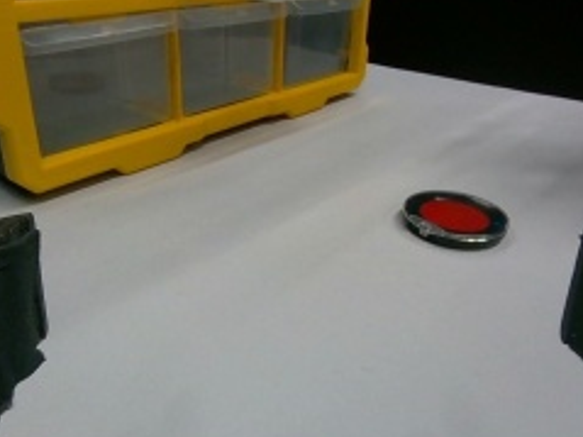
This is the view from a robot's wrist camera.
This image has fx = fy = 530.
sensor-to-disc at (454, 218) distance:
325 millimetres
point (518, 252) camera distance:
310 millimetres
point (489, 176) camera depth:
406 millimetres
